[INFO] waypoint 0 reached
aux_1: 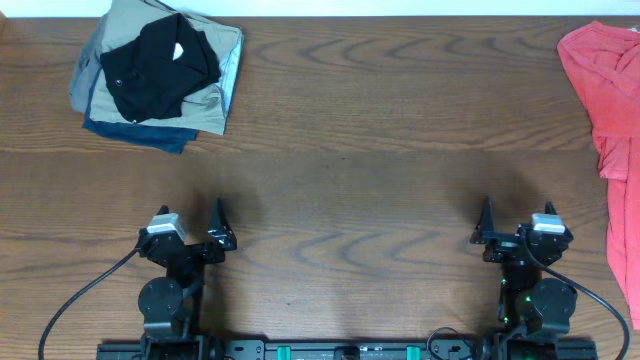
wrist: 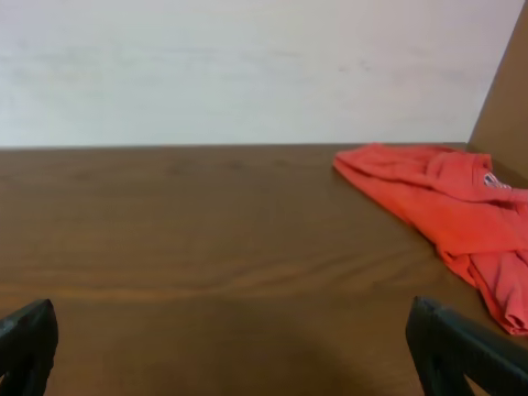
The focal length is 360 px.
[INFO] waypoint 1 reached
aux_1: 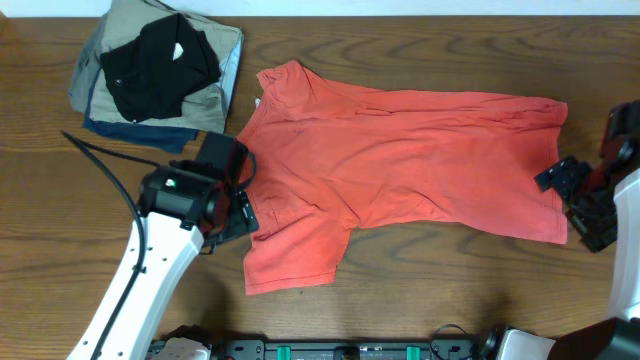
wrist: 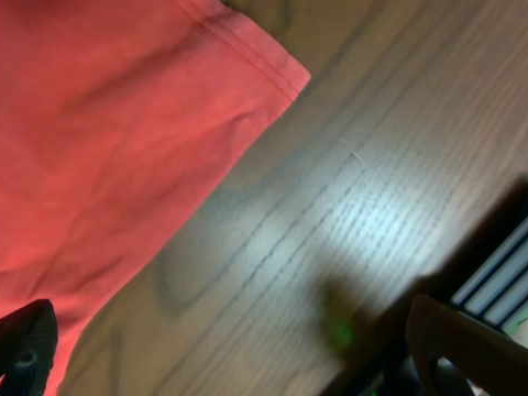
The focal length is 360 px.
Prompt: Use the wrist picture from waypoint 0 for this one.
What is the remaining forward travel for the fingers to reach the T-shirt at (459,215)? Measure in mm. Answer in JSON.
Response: {"estimate_mm": 315}

